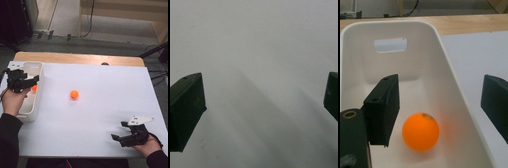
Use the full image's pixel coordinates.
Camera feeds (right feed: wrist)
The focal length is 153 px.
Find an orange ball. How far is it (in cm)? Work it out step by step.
Position in the image: (421, 131)
Endpoints: (401, 132), (439, 132)
Size in pixels = 439 − 401 = 38 px
Real size ≈ 4.1 cm
Distance from the camera = focal length × real size ÷ size in pixels = 153 × 4.1 ÷ 38 = 16.5 cm
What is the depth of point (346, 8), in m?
1.52
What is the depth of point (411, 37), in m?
0.19
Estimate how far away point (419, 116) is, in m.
0.17
